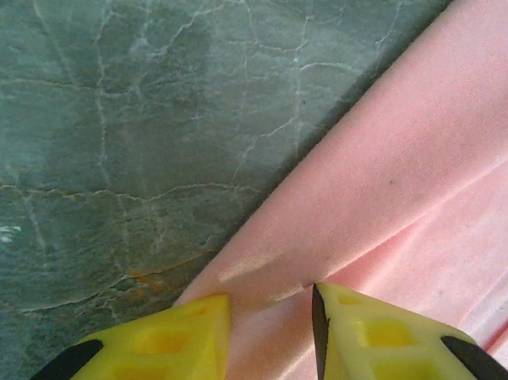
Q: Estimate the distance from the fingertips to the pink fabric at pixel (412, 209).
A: 51 millimeters.
